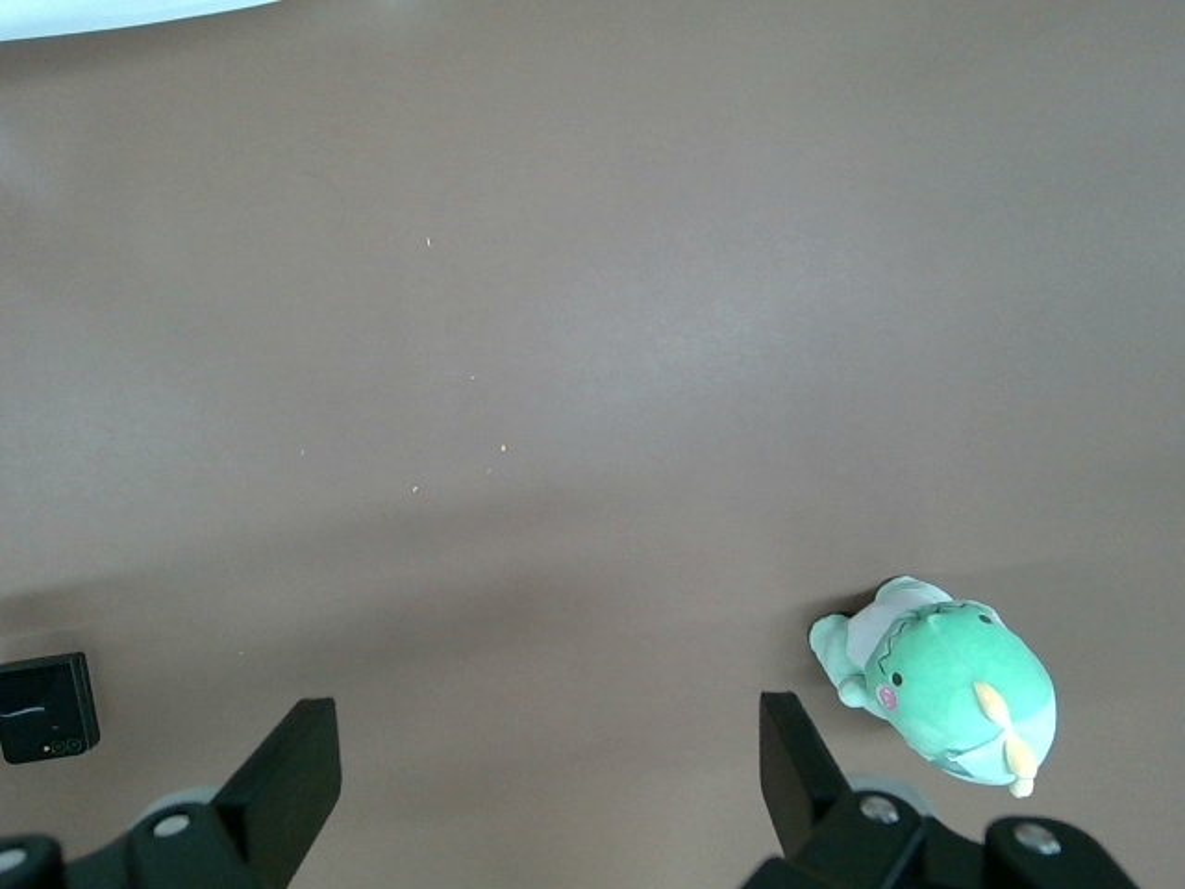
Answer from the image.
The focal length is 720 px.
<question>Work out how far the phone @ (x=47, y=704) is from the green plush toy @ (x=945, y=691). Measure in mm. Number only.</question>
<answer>692</answer>
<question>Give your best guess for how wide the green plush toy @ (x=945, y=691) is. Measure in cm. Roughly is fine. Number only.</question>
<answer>10</answer>
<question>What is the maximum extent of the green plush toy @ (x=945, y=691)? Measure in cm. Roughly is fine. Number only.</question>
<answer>15</answer>
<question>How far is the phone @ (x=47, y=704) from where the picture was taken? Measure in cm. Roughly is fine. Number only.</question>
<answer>59</answer>
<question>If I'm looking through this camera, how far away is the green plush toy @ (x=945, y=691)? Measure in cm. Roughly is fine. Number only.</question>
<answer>43</answer>
